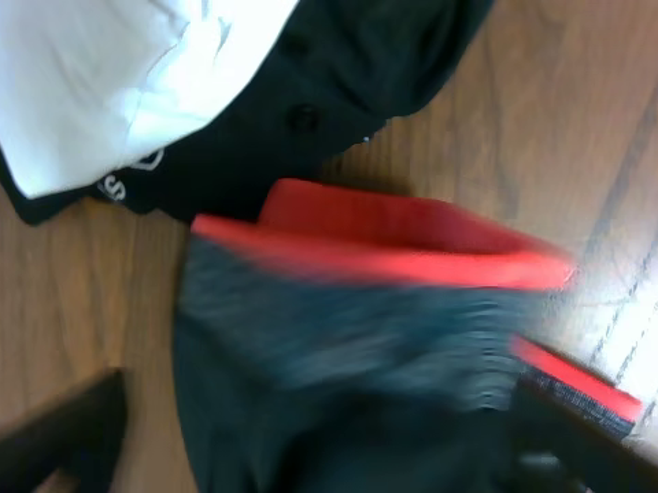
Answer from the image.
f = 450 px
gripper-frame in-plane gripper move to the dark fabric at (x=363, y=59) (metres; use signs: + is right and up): (0.015, 0.066)
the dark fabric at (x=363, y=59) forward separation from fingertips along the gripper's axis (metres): 0.092
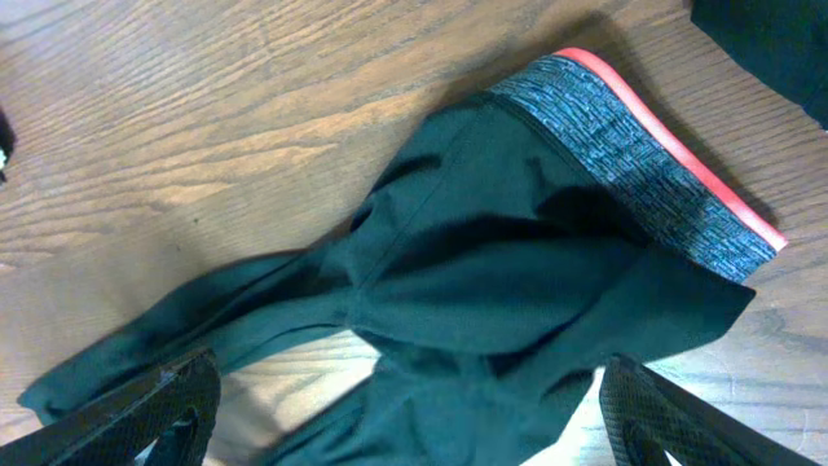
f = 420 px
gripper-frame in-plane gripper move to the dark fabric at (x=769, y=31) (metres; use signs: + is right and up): (0.171, 0.075)
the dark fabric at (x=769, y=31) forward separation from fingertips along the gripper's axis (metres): 0.150
